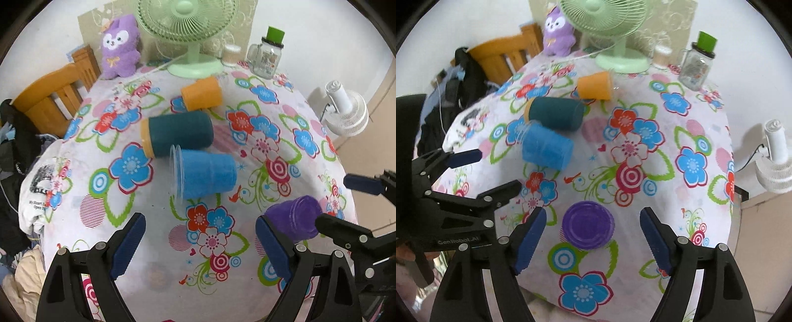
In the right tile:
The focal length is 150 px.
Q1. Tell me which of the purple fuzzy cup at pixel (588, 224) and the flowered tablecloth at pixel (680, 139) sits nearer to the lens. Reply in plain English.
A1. Going with the purple fuzzy cup.

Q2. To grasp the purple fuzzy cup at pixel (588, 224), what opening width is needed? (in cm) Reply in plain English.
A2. Close to 5.6 cm.

